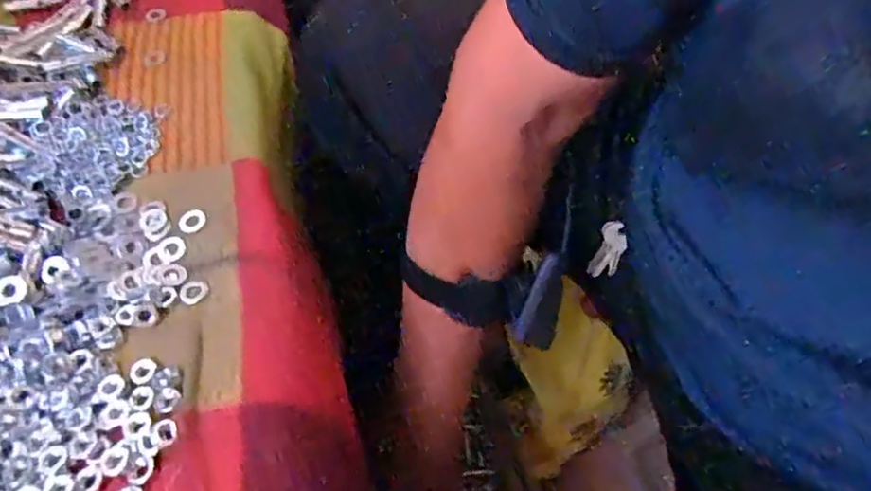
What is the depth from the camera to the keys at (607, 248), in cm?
46.9
